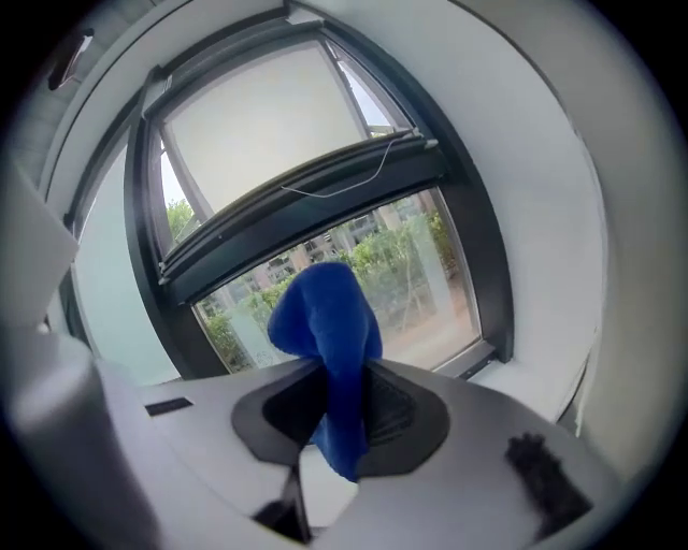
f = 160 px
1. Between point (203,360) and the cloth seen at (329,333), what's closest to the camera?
cloth seen at (329,333)
